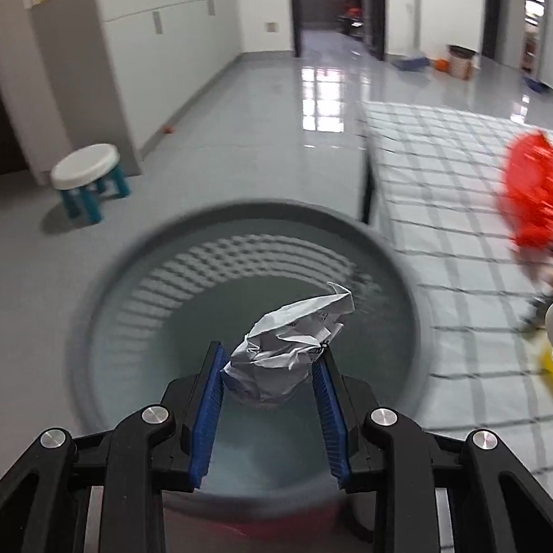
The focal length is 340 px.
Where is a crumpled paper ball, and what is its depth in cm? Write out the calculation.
Location: (289, 344)
Edges: (260, 318), (314, 359)
Apparent size = √((314 − 260)² + (359 − 318)²) = 68 px
Real size ≈ 2.2 cm
Depth = focal length × real size ÷ apparent size = 340 × 2.2 ÷ 68 = 11.0 cm
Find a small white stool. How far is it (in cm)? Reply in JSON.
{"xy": [91, 179], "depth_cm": 100.9}
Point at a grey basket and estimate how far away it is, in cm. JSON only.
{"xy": [135, 283], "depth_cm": 29.6}
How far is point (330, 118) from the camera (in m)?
1.634
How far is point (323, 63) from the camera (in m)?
2.502
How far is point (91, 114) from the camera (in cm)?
114.0
